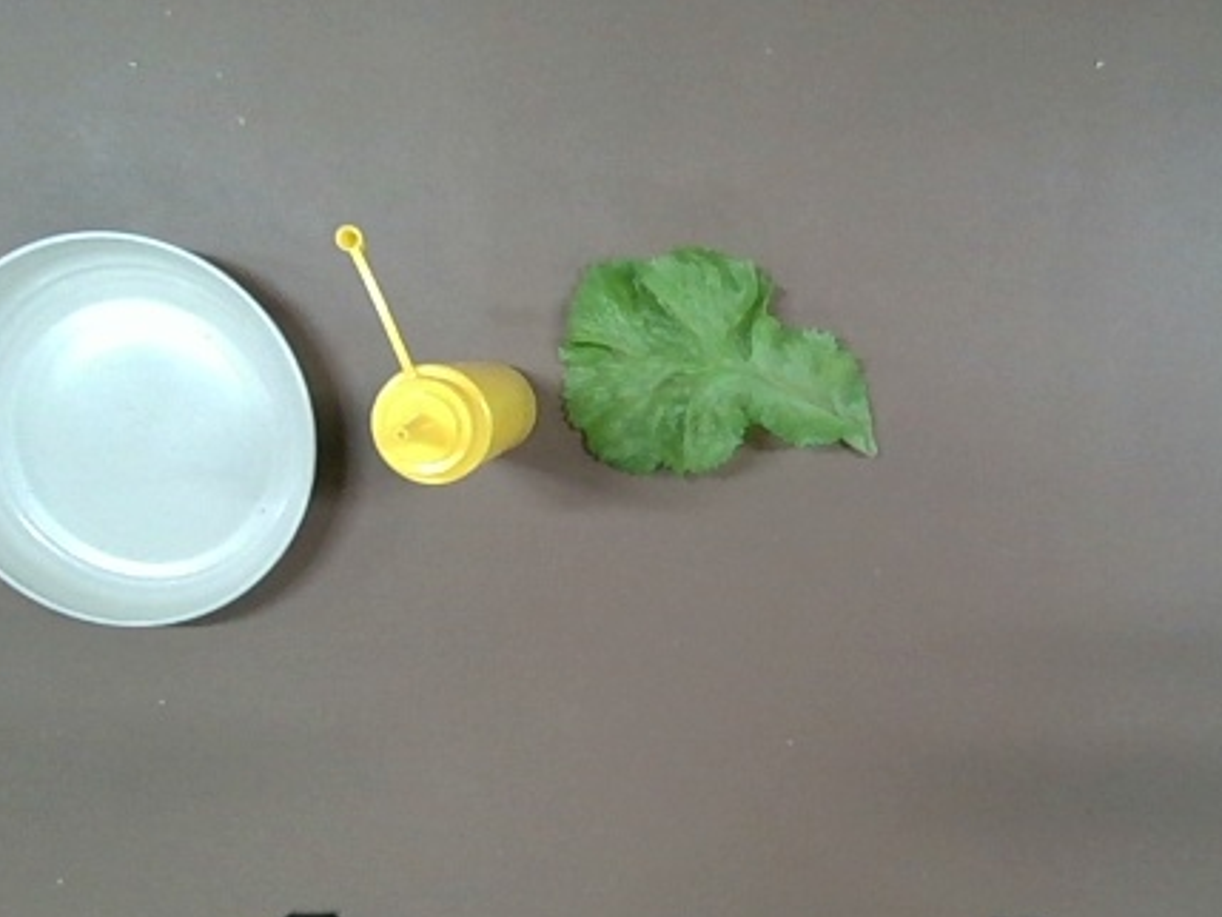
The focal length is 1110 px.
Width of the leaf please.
14.2 centimetres

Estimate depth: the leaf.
56.3 centimetres

